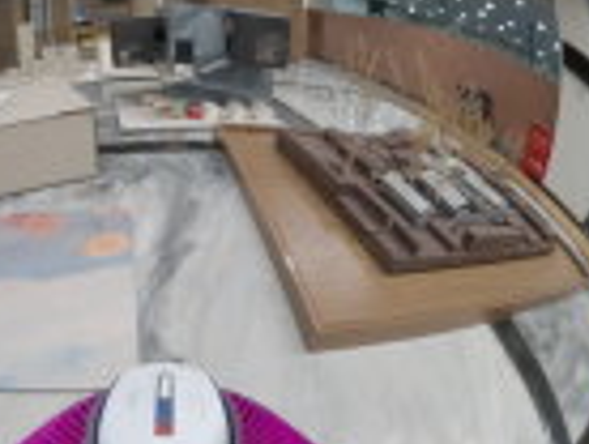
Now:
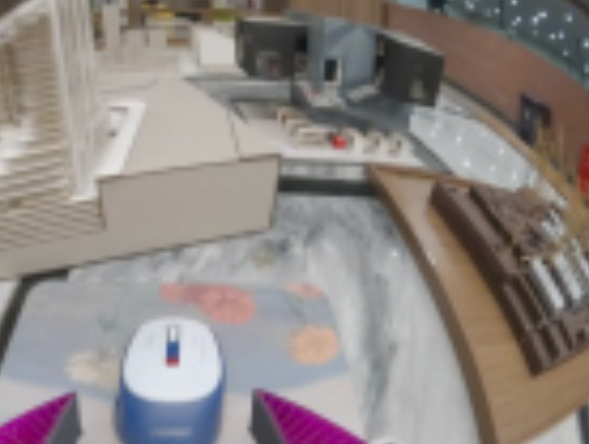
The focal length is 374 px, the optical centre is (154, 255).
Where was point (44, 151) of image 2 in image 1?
out of view
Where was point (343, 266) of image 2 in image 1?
[158, 195]
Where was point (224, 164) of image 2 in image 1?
[44, 119]
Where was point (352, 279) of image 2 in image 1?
[162, 203]
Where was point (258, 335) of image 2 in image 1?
[59, 241]
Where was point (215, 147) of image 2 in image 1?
[44, 110]
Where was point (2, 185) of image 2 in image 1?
out of view
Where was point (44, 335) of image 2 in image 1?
out of view
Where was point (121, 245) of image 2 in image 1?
out of view
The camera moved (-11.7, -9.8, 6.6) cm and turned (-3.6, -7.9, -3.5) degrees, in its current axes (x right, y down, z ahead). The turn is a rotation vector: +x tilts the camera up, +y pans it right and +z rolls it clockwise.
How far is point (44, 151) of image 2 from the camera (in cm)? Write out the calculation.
In image 1: out of view, so can't triangulate
Depth by eye ≈ 27.6 cm
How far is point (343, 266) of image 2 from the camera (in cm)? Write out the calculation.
In image 1: (158, 195)
Lens distortion: too large to triangulate
Depth by eye ≈ 32.6 cm
